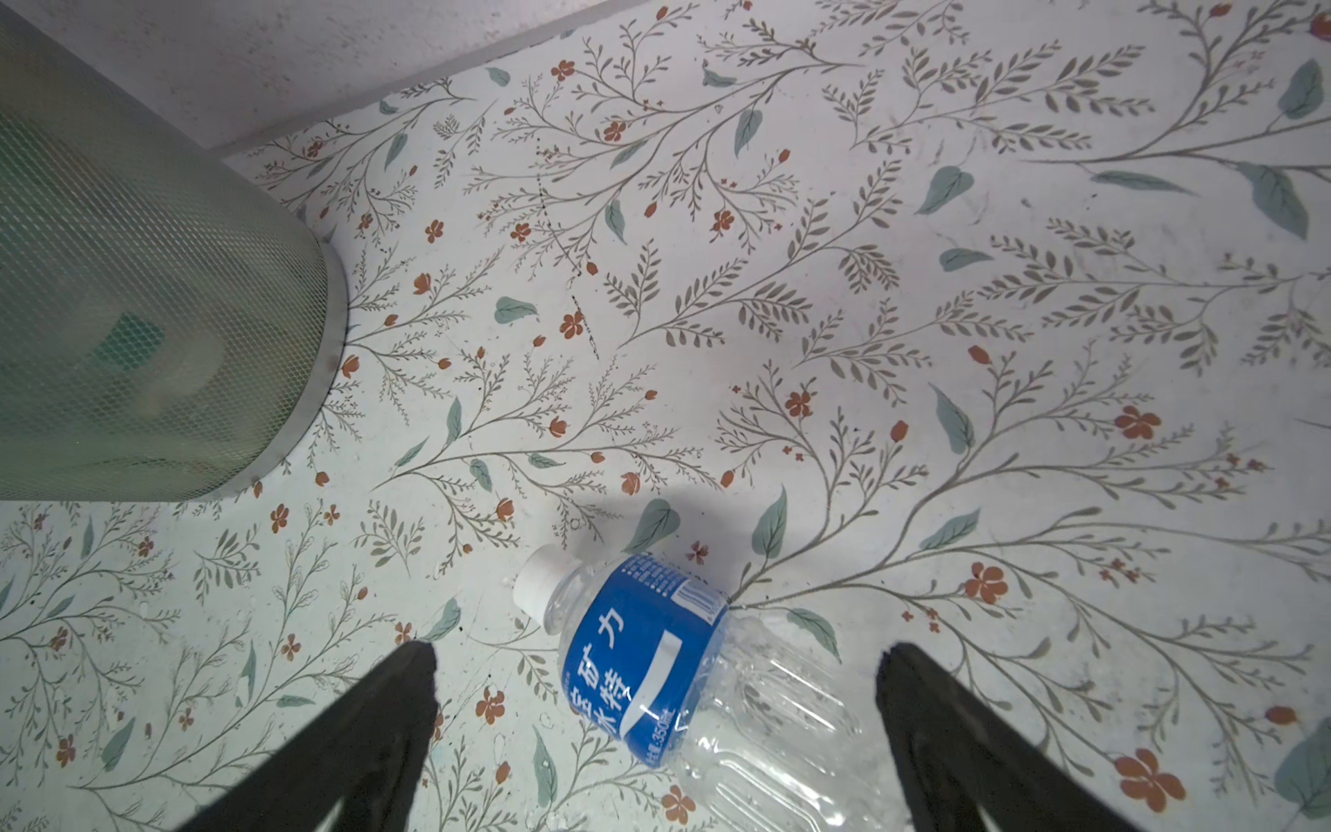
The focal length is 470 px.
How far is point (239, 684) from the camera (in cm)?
29.4
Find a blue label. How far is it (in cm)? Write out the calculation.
Location: (654, 616)
Edge pixels: (578, 628), (692, 681)
Apparent size = sqrt((692 - 578)^2 + (681 - 628)^2) = 126 px
Physical size ≈ 4.7 cm
Depth = focal length * physical size / apparent size = 470 * 4.7 / 126 = 17.5 cm
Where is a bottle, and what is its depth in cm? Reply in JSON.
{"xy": [654, 691], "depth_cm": 16.7}
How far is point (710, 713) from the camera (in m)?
0.218
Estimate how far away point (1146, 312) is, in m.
0.209
